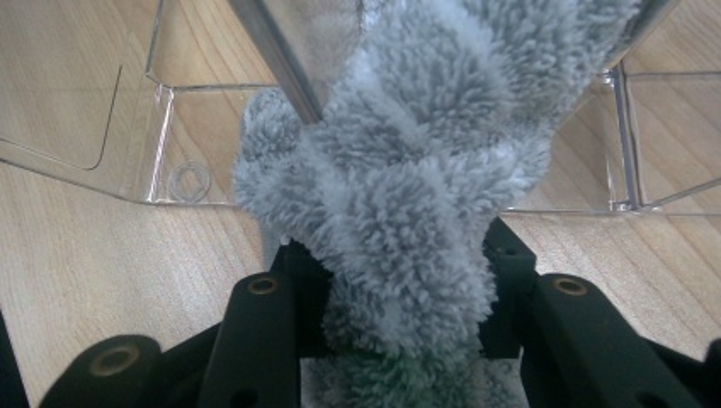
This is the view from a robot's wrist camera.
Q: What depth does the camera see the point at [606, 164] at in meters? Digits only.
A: 0.115
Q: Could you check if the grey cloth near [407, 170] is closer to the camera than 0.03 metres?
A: No.
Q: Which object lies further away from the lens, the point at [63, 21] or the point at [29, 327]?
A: point at [63, 21]
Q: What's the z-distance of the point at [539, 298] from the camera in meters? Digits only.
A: 0.067
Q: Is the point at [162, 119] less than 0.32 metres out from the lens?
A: Yes.
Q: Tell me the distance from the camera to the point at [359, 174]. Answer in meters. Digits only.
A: 0.072
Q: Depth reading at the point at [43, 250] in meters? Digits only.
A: 0.133
